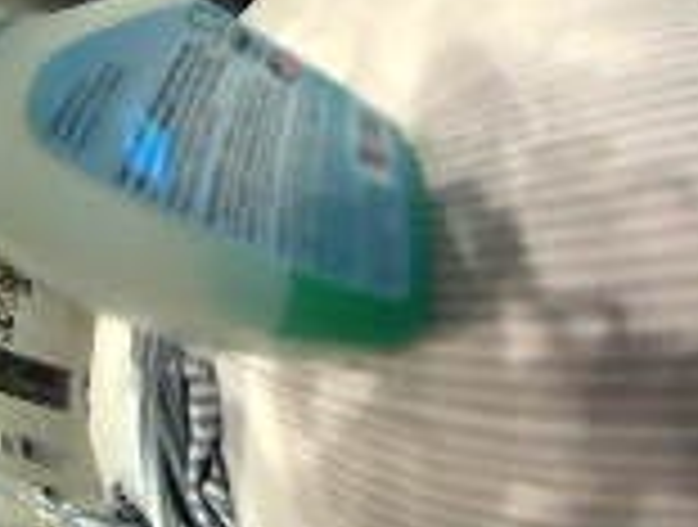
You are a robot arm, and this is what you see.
1. I need to know if point <556, 434> is closer than 4.9 centimeters to the camera. Return a boolean.
False
2. So how far is point <578, 299> from point <412, 308>? (in cm)
~5.3 centimeters
3. How much is the distance from point <317, 439> to point <556, 434>? (in cm)
Roughly 9.8 centimeters.
4. Would you say point <317, 439> is behind point <592, 141>, depth-wise, from the camera's view? Return a boolean.
True
5. Checking: how far is point <587, 51> from my camera right now? (in cm)
10.1 centimeters.
6. Which sits in front relative to the camera, point <578, 299> or point <412, 308>?
I'd say point <578, 299>.
7. Estimate depth: point <236, 340>. (in cm)
10.9 centimeters from the camera.
8. What's the as-the-crow-flies distance from point <587, 51> to point <592, 141>? (in cm)
roughly 4.1 centimeters
